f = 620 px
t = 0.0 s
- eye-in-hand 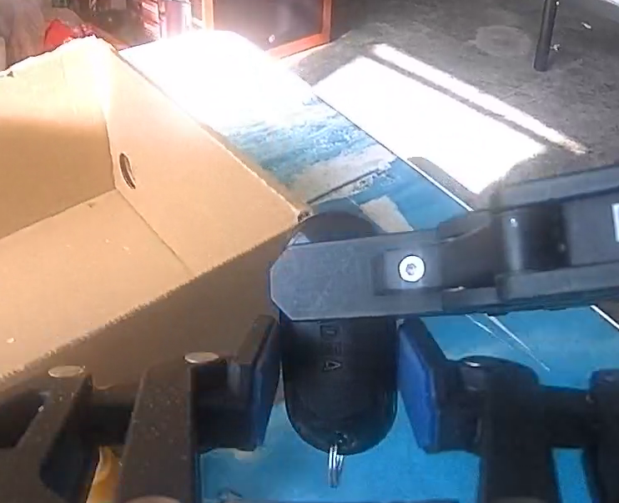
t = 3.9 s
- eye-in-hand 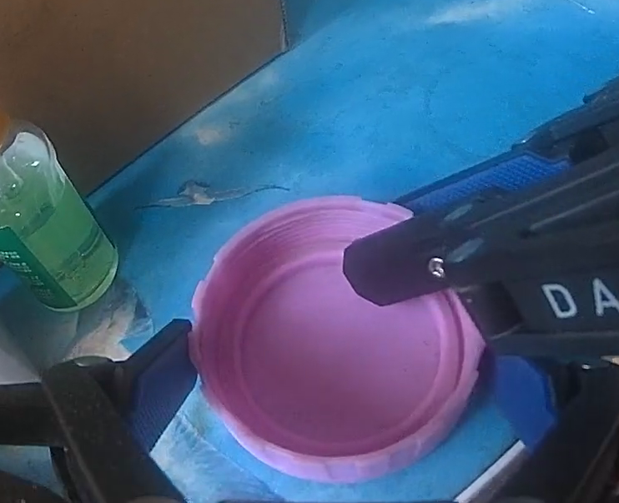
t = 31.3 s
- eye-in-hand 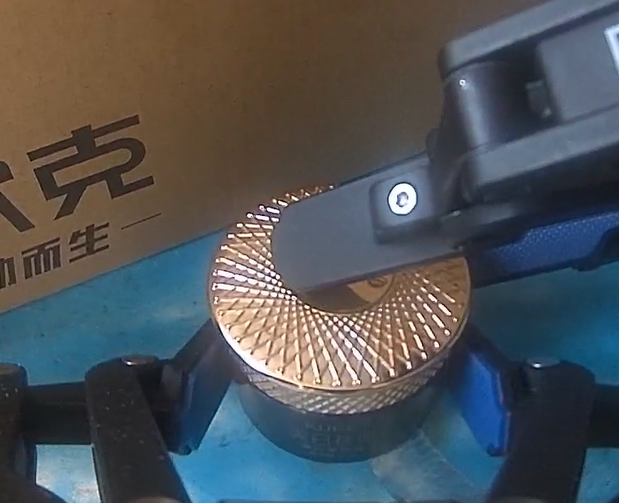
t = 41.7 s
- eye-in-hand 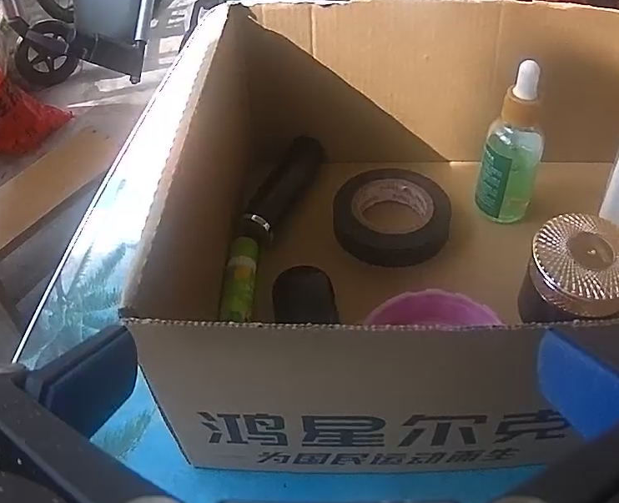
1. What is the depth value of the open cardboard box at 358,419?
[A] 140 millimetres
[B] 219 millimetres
B
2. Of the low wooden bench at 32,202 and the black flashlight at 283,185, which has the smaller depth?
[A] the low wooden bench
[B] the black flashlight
B
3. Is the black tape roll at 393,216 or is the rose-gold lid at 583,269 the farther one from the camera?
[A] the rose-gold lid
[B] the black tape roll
B
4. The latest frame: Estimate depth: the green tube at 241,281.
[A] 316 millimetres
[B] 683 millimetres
A
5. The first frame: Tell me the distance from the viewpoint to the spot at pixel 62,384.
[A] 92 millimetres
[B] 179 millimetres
A
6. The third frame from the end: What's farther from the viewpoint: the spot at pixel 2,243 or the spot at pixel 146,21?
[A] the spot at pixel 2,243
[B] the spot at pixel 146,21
B
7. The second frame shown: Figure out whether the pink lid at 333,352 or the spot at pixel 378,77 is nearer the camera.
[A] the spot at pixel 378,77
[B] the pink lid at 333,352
B
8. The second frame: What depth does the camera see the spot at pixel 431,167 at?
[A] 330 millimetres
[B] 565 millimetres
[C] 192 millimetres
C
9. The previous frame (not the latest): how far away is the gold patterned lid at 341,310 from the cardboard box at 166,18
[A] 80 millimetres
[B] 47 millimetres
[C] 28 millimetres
A
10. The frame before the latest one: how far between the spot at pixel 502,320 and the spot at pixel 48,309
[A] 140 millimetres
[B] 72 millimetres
A
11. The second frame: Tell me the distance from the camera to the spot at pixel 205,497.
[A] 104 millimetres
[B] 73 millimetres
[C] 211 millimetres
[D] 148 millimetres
D
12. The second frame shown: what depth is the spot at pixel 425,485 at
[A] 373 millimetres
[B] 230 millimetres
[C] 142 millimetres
C
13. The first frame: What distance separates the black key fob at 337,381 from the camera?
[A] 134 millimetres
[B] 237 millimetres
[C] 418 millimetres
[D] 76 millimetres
A
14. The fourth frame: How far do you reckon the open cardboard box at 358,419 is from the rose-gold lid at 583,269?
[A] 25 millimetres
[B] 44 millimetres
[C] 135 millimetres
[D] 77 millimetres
C
